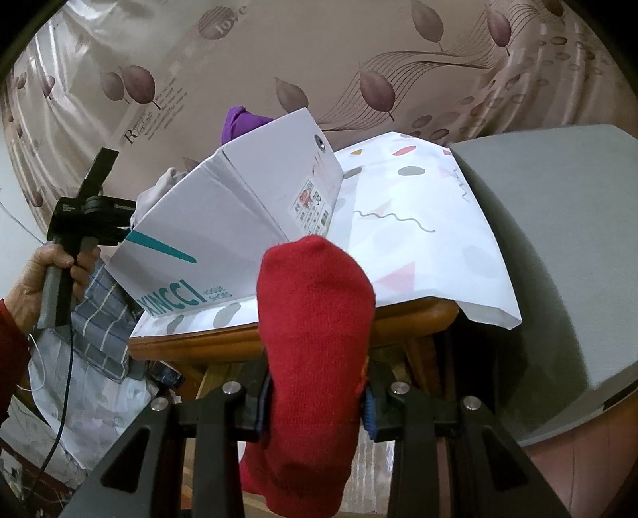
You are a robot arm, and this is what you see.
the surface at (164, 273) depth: 217 mm.
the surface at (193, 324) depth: 228 mm.
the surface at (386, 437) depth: 65 mm.
